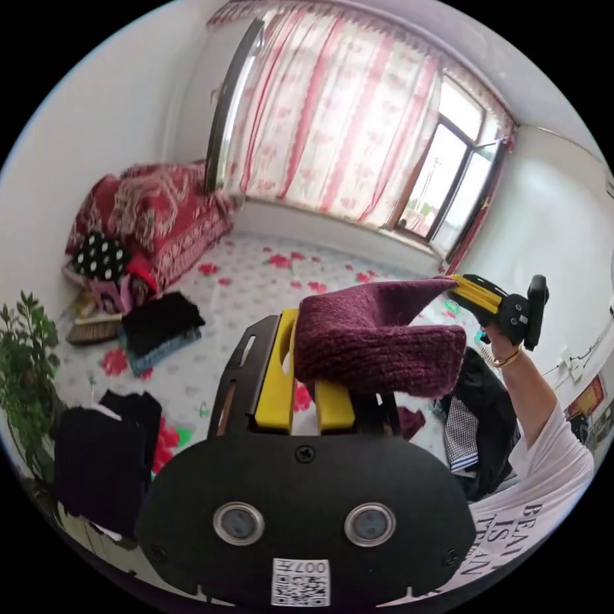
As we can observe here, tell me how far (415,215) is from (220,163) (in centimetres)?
189.3

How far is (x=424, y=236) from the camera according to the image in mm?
1815

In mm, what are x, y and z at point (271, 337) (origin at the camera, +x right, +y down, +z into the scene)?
(-19, 16, 96)

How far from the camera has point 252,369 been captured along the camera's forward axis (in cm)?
7.8

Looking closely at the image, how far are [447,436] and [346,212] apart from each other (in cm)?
168.1

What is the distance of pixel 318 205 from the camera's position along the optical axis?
1.417m

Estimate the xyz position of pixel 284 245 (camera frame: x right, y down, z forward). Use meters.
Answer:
(-0.191, -0.515, 1.496)

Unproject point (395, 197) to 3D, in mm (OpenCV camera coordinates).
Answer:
(778, -974, 1377)

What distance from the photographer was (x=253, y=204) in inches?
51.07

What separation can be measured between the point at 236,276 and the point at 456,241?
5.944 feet

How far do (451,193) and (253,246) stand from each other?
7.087 feet

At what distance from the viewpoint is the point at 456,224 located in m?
1.472

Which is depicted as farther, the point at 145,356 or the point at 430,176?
the point at 430,176

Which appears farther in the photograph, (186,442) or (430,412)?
(430,412)

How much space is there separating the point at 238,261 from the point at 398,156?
1535 millimetres

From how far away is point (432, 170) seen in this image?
52.60 inches

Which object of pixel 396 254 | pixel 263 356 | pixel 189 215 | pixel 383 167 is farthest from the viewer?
pixel 396 254

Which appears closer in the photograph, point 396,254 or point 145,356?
point 145,356

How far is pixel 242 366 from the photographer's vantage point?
0.080 meters

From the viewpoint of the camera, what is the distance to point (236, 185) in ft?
3.886

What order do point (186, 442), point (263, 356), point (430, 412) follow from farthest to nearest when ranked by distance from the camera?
1. point (430, 412)
2. point (186, 442)
3. point (263, 356)

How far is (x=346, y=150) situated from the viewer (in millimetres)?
1111

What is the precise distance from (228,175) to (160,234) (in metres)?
0.773
